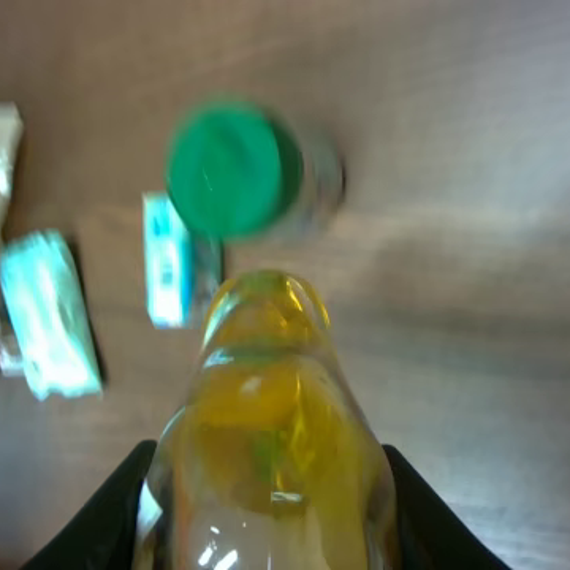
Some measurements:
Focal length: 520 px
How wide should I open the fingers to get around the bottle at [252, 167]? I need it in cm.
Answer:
roughly 5.8 centimeters
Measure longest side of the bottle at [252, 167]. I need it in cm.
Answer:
It's 9.3 centimeters long.
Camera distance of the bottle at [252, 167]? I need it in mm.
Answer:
About 234 millimeters.
